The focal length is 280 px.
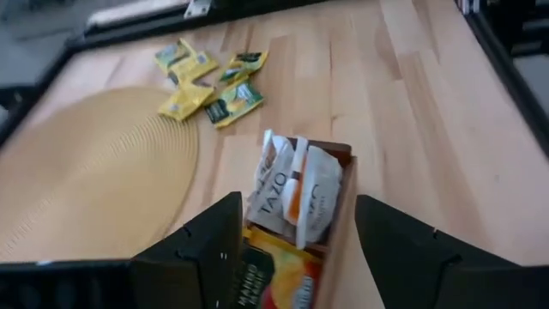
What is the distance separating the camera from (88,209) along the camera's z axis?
1.104 feet

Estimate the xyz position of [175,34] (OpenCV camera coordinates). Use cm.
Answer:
(-19.7, -23.8, 53.7)

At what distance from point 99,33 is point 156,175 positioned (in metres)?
0.446

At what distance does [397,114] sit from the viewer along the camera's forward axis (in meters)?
0.309

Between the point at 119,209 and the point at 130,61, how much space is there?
0.325 metres

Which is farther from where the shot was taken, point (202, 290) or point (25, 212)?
point (25, 212)

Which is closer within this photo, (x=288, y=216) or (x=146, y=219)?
(x=288, y=216)

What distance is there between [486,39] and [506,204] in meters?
0.224

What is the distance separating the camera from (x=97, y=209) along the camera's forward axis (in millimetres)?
334

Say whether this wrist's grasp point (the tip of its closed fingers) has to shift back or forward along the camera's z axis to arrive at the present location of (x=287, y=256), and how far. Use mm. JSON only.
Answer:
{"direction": "forward", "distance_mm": 79}

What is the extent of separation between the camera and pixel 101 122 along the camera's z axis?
1.420 feet

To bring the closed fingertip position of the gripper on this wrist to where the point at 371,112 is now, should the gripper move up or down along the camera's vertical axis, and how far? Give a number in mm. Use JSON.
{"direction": "up", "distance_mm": 70}

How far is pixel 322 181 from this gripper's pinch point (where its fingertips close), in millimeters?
86

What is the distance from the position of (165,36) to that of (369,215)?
57.4 centimetres

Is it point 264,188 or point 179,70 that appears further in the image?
point 179,70

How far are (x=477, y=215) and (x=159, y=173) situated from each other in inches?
13.16

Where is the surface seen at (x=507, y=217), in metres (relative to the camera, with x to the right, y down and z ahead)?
(0.189, 0.050, 0.225)

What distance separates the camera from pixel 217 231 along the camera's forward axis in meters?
0.074

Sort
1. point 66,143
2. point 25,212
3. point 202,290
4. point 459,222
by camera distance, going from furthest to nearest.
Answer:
point 66,143, point 25,212, point 459,222, point 202,290

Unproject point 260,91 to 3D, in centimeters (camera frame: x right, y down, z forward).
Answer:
(-2.3, -9.1, 38.5)

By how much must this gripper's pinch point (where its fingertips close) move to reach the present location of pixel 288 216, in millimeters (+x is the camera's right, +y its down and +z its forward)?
(-2, 22, 84)

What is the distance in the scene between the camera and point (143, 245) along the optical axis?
0.291 metres

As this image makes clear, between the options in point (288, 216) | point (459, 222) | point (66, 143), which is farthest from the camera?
point (66, 143)

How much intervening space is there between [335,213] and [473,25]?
1.112ft

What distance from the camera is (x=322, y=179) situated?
0.194 m

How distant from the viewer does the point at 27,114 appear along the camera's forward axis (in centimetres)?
49.9

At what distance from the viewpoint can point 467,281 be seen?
0.053 meters
